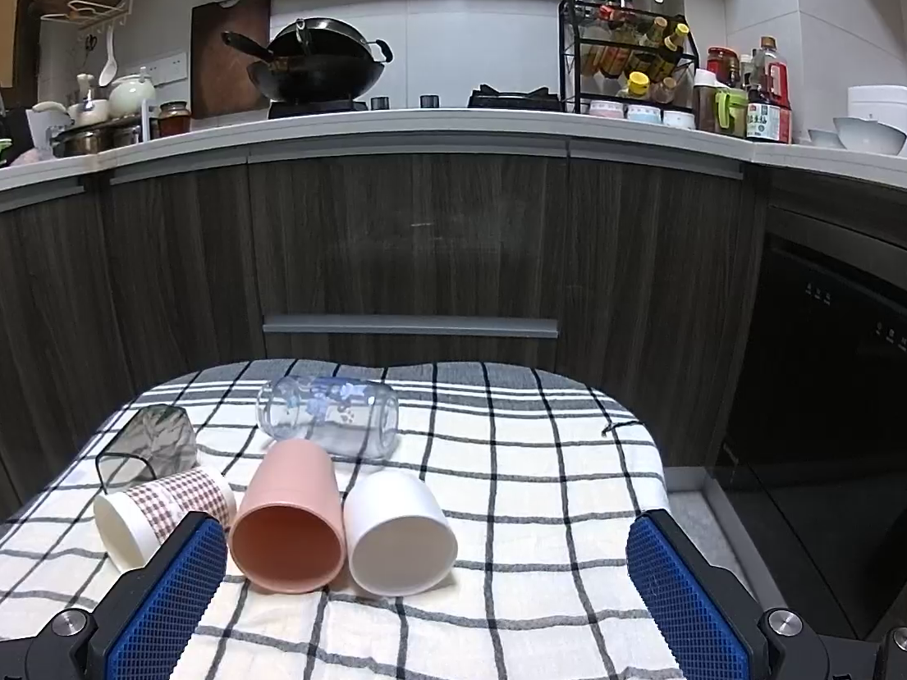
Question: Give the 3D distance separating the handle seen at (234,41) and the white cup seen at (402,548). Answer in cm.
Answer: Approximately 93.9 cm.

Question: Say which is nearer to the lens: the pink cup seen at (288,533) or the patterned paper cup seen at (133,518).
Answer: The patterned paper cup.

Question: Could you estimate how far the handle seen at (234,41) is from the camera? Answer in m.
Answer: Approximately 0.755 m.

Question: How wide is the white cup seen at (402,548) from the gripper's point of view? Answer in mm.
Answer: Approximately 61 mm.

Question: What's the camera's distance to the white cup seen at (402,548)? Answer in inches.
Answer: Approximately 11.5 in.

